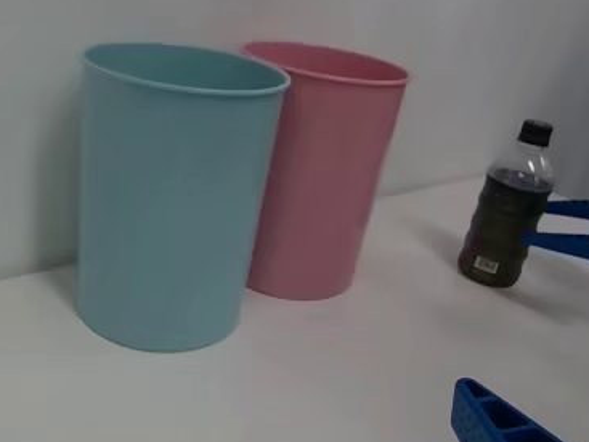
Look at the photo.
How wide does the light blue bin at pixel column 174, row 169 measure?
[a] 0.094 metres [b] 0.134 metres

[b] 0.134 metres

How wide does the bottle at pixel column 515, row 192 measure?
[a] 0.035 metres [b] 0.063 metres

[b] 0.063 metres

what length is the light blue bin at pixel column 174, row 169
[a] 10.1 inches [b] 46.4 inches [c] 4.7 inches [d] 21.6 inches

[a] 10.1 inches

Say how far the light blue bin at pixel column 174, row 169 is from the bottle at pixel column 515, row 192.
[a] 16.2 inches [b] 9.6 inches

[a] 16.2 inches

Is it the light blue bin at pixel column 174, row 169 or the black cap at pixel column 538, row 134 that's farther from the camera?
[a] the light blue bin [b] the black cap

[b] the black cap

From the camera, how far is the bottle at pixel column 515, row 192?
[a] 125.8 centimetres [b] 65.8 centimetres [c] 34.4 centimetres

[b] 65.8 centimetres

